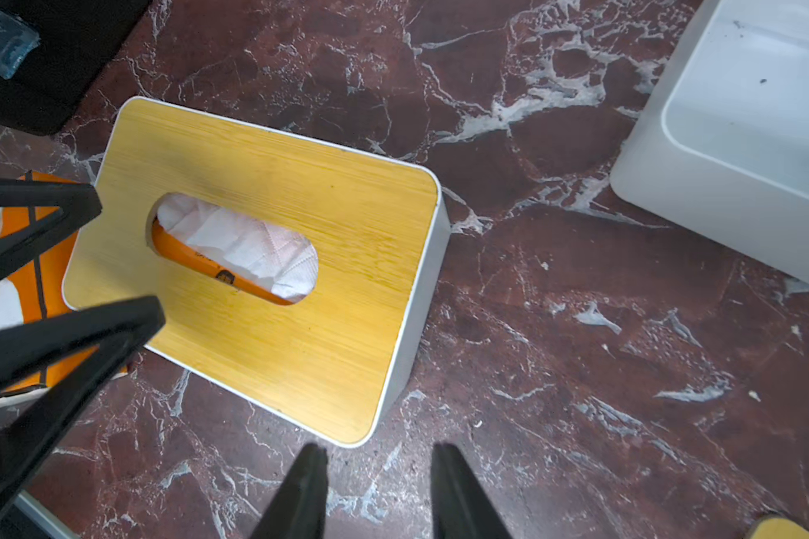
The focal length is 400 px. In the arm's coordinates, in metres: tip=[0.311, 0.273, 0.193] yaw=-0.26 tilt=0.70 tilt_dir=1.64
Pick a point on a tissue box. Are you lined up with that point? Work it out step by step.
Tissue box: pixel (318, 357)
Going straight down, the gripper lands at: (445, 374)
Offset right in the picture ≈ -0.053 m
Offset up in the picture ≈ 0.016 m
Picture right, in the arm's axes = (cos(yaw), sin(yaw)) = (cos(-0.26), sin(-0.26)) = (0.966, -0.257)
Picture up, in the arm's axes = (-sin(yaw), cos(yaw)) = (0.257, 0.966)
Move = offset right * picture right + offset up * picture up = -0.053 * (0.966, -0.257) + 0.016 * (0.257, 0.966) = (-0.047, 0.029) m
Target = tip + move = (0.311, 0.273) + (-0.047, 0.029) = (0.264, 0.302) m
Length of the move = sqrt((-0.047)^2 + 0.029^2) = 0.055 m
Lined up (within 0.02 m)? 0.055 >= 0.02, so no
